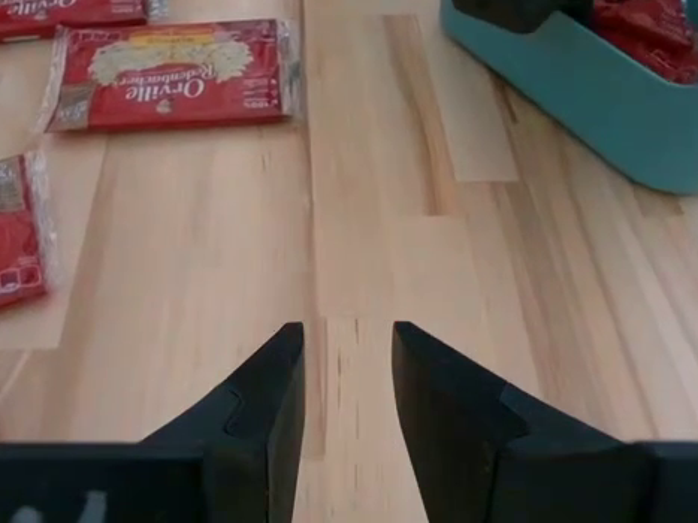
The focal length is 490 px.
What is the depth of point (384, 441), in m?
0.231
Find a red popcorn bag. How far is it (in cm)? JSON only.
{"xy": [209, 73], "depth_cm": 34.1}
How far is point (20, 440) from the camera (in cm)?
23.2
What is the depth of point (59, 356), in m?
0.253
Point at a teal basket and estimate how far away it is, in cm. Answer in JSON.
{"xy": [680, 135], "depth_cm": 26.8}
